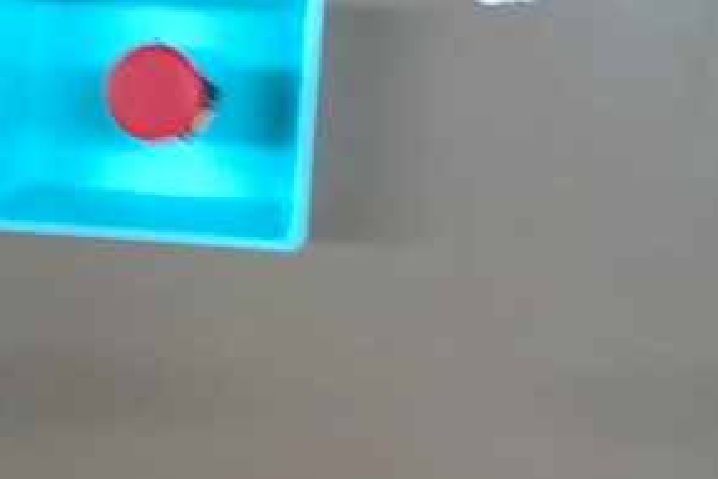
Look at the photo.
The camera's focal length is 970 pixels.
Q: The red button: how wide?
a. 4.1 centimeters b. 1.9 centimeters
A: a
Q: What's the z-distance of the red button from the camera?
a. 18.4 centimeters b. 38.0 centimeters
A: b
